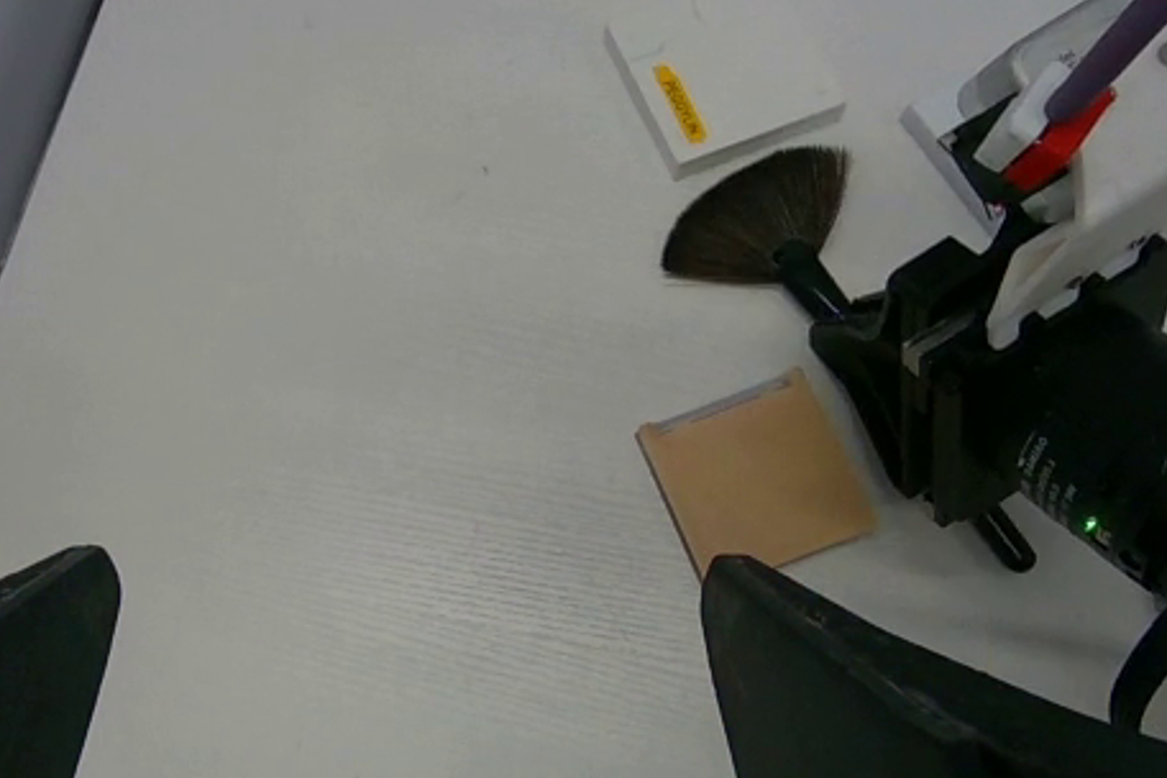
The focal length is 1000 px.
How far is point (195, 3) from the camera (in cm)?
45.5
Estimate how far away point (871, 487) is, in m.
0.370
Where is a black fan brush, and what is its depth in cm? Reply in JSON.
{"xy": [758, 229], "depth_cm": 39.6}
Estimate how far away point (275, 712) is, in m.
0.366
